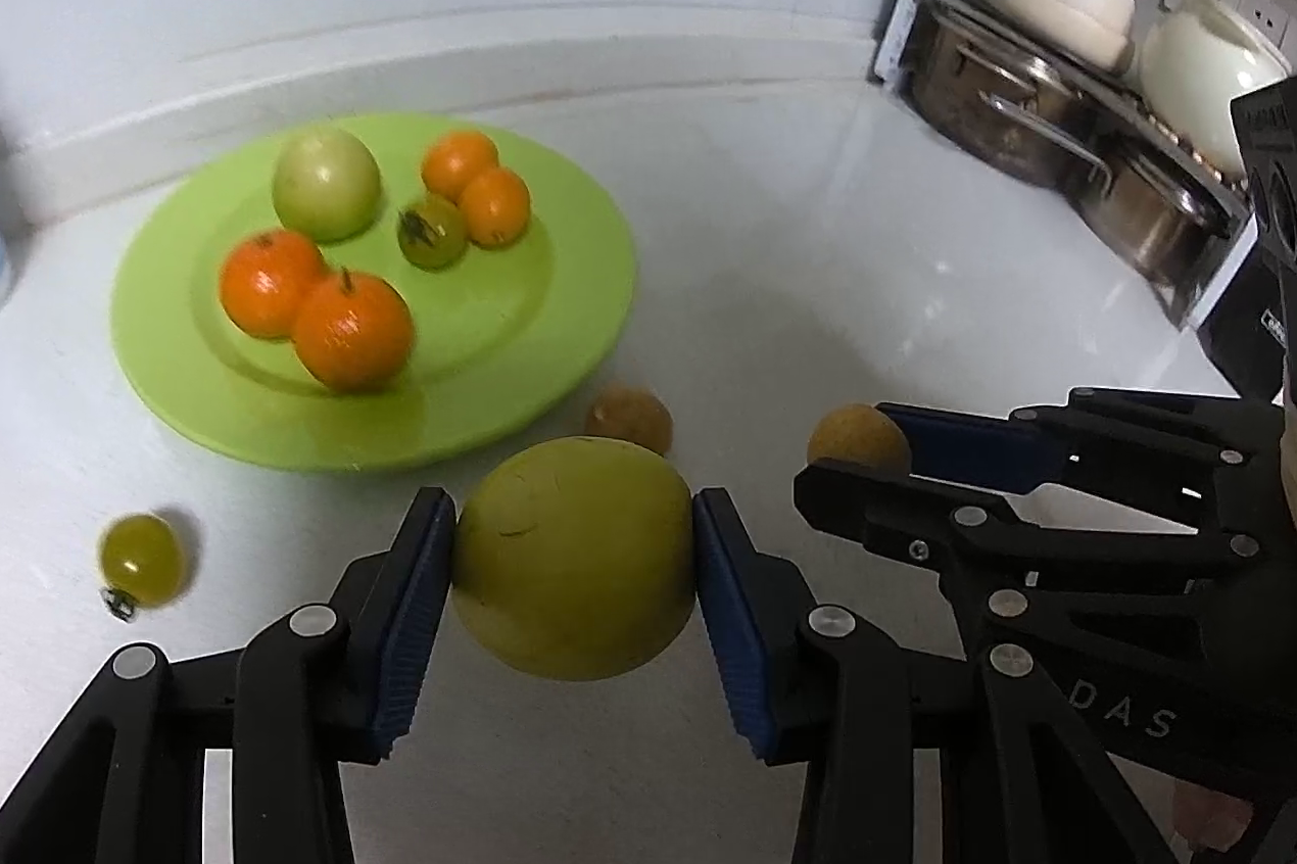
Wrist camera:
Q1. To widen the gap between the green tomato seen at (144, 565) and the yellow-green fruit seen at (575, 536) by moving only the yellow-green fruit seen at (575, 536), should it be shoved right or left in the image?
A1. right

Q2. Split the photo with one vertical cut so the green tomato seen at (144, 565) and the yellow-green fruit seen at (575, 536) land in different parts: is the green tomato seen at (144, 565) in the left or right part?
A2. left

